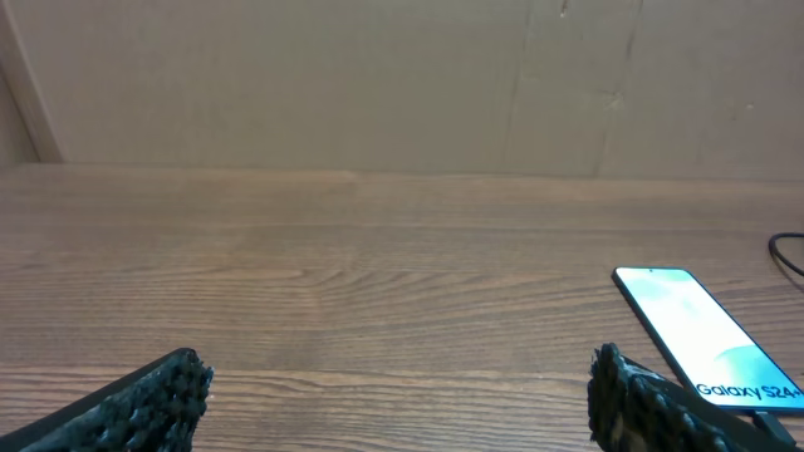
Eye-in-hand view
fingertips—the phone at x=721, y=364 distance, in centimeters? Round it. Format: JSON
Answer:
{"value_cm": 33}
